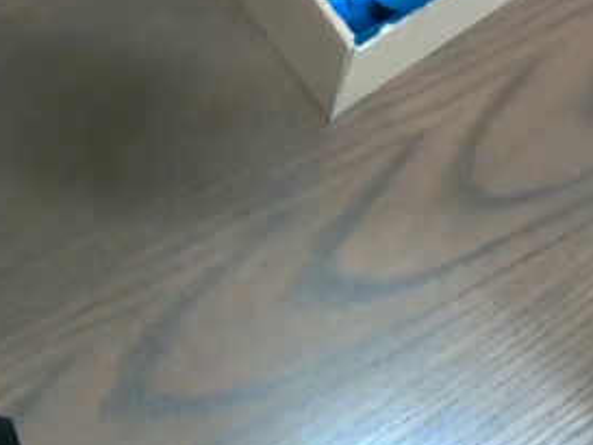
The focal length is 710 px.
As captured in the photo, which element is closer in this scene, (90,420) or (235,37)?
(90,420)

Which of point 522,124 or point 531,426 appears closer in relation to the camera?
point 531,426

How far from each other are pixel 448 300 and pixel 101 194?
19.4 centimetres

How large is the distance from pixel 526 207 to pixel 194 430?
8.45 inches

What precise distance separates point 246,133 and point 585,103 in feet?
0.65

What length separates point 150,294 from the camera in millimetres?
373

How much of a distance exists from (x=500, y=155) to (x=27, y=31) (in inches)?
10.73

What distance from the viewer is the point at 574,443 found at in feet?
1.20

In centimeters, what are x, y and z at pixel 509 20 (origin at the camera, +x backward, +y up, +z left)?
(-40.9, 12.0, -12.7)

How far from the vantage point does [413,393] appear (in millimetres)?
368

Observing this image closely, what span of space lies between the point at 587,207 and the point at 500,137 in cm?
6.3

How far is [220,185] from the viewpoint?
38.4 cm

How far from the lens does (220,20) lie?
40.2 cm

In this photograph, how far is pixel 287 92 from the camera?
0.40m

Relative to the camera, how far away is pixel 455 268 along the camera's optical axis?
0.38 meters

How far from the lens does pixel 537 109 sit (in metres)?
0.40

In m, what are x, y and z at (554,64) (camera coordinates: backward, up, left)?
(-0.404, 0.094, -0.153)

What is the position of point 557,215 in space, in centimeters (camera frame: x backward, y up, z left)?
(-38.8, 0.4, -14.7)

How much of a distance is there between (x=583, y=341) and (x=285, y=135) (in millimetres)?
198

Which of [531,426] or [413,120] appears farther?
[413,120]

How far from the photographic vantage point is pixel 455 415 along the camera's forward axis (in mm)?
366
